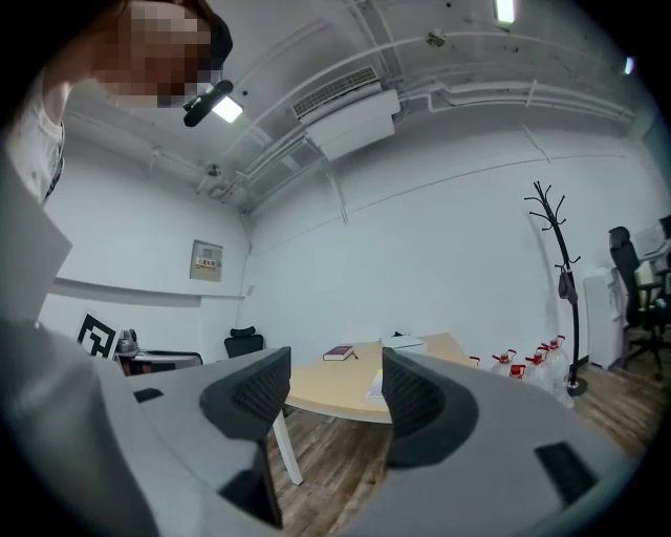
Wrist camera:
Query: How far away from the viewer does pixel (369, 294) sit?
Result: 1.47 m
Query: i need the depth for the book at (374, 387)
Result: 0.54 m
Query: which one closer to camera, pixel (379, 352) or pixel (306, 183)?
Result: pixel (379, 352)
Query: camera to pixel (389, 130) distance pls
Result: 1.36 m
